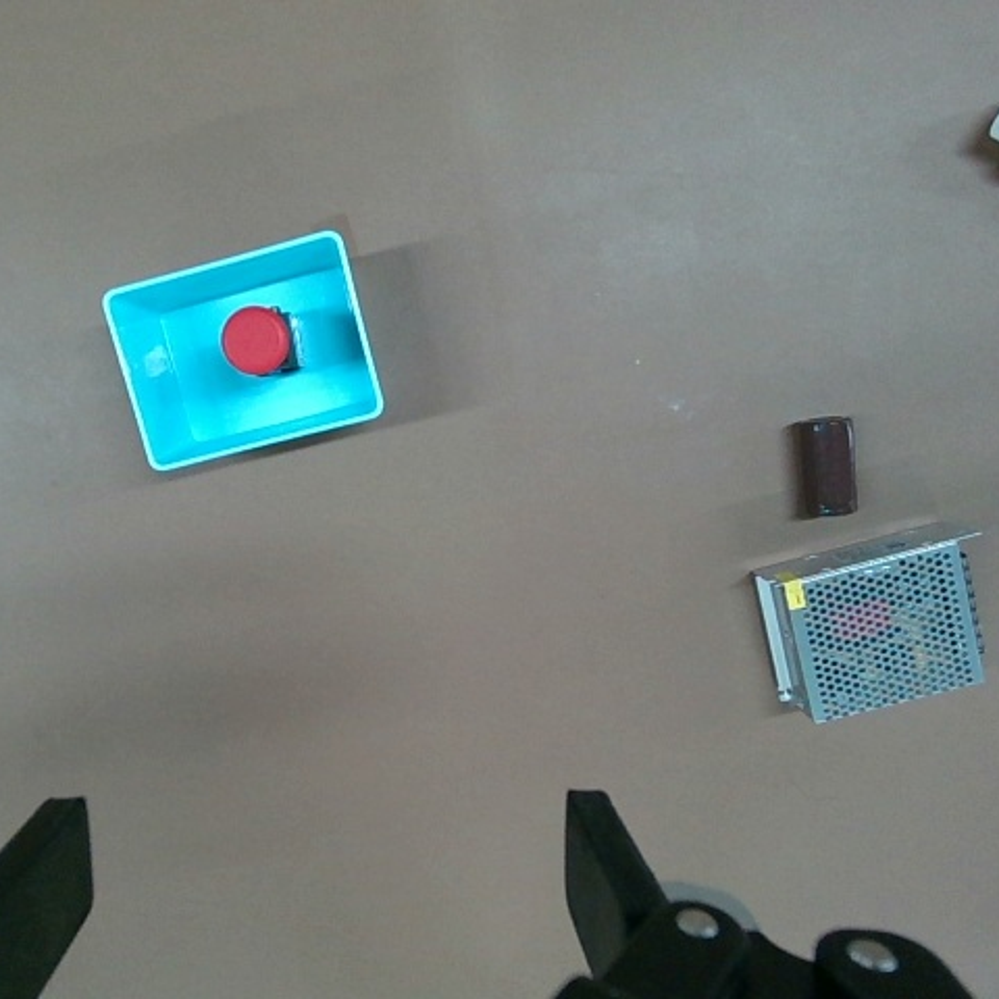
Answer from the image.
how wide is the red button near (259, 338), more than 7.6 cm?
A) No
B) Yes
A

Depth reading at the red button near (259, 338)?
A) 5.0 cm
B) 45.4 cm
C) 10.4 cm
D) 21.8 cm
B

